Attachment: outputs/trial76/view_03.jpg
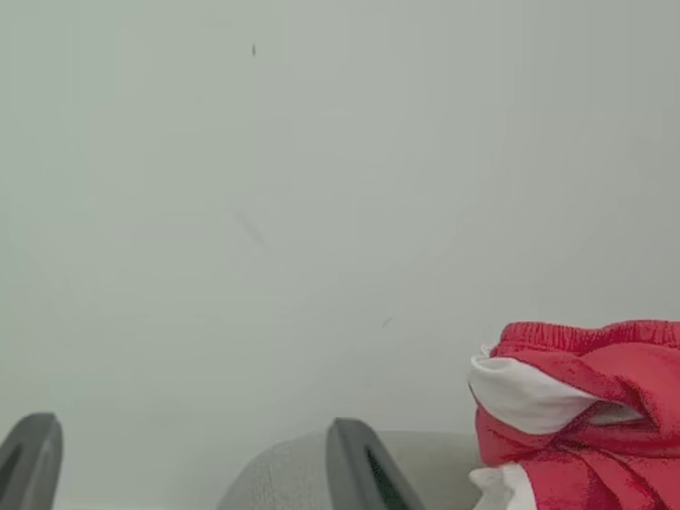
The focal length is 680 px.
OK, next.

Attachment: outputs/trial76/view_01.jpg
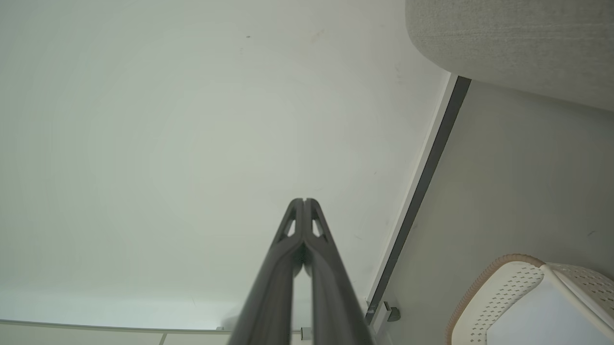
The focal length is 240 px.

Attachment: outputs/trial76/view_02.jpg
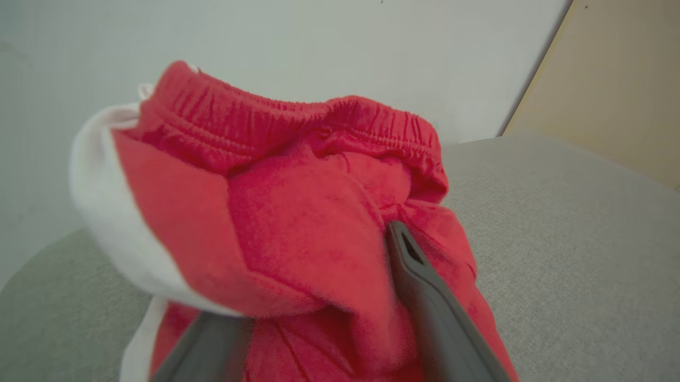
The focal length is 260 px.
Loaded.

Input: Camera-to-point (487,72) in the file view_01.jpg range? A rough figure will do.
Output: 27 cm.
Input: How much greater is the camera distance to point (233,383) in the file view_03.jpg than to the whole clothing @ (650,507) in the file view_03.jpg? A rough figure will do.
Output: 43 cm.
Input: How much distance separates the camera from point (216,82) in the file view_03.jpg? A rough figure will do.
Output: 64 cm.
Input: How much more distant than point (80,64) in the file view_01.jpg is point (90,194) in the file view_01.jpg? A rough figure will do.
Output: 16 cm.
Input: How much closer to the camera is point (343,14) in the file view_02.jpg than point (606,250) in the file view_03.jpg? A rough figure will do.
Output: 35 cm.
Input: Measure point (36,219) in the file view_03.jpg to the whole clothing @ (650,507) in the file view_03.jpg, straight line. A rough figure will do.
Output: 56 cm.
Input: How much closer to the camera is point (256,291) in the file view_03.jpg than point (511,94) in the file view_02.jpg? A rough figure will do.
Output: 14 cm.
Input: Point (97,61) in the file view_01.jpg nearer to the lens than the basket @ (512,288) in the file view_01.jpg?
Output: No.
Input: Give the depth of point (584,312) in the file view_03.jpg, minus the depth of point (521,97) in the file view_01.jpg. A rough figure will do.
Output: 28 cm.
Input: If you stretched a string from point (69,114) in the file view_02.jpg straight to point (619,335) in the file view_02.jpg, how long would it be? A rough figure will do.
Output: 58 cm.
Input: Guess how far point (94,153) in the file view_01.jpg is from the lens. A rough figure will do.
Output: 66 cm.
